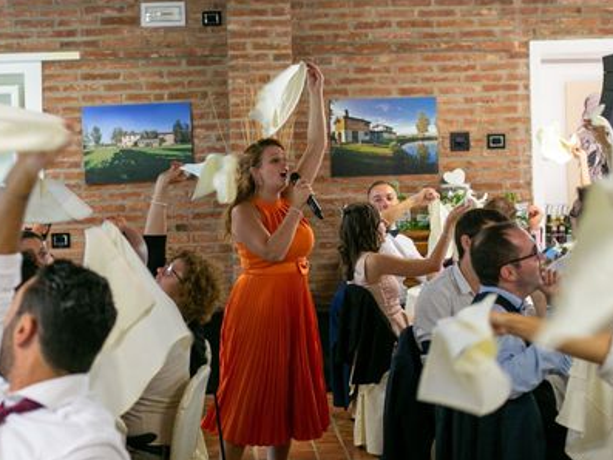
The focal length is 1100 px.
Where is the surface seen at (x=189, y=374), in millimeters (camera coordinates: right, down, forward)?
(-370, 454, 3480)

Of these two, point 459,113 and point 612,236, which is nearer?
point 612,236

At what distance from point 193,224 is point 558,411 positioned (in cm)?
516

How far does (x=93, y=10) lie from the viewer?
8.14 meters

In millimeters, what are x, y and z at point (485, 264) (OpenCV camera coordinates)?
(533, 103, 3286)

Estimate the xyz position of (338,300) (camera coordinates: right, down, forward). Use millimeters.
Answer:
(156, 339, 5328)

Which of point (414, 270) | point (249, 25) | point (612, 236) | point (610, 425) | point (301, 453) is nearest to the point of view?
point (612, 236)

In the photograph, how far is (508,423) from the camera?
3208 millimetres

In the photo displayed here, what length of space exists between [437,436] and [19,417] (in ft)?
5.94

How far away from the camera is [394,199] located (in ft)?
24.4

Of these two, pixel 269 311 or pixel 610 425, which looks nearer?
pixel 610 425

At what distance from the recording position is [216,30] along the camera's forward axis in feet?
26.9

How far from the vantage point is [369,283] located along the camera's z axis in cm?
508

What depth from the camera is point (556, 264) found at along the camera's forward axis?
453cm

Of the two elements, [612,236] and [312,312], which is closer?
[612,236]

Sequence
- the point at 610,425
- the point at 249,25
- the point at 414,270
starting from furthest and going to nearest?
the point at 249,25, the point at 414,270, the point at 610,425

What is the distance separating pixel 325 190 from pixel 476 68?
1.49 metres

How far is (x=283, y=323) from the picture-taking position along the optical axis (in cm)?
477

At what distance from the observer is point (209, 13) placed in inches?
322

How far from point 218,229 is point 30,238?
379cm

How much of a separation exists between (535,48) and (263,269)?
4333 millimetres

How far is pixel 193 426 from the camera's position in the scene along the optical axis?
3.38 meters

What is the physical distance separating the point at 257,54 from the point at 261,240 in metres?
3.34
